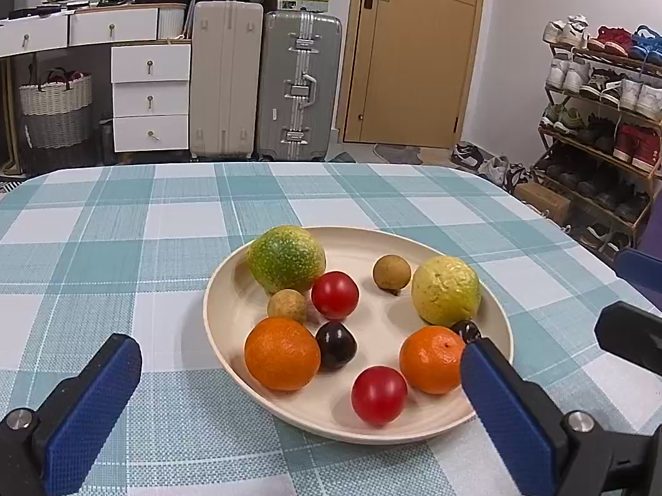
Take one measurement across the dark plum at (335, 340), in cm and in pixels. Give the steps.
Physical size ≈ 3.4 cm
Opposite edges: (332, 320), (341, 368)
Size in the image = √((341 − 332)² + (368 − 320)²) = 49 px
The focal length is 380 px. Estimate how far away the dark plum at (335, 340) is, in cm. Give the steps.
Depth = focal length × physical size / size in the image = 380 × 3.4 / 49 = 26.4 cm
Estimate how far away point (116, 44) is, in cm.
166.6
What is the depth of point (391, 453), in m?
0.20
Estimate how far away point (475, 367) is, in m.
0.10
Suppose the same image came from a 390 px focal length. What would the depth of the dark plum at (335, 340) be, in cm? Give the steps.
Depth = focal length × physical size / size in the image = 390 × 3.4 / 49 = 27.1 cm
